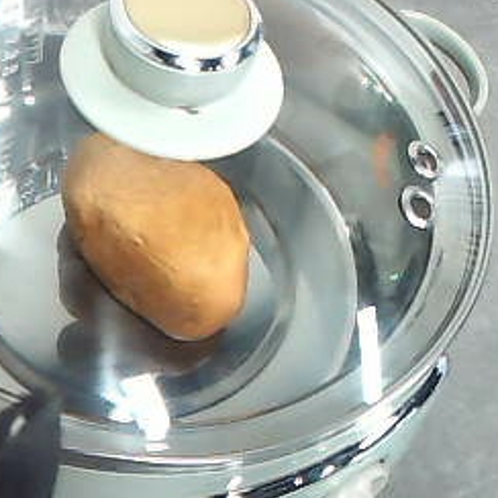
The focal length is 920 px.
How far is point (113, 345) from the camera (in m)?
0.382
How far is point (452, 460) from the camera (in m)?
0.436
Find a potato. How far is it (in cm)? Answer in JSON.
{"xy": [158, 227], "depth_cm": 33.6}
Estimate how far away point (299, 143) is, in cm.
44.1
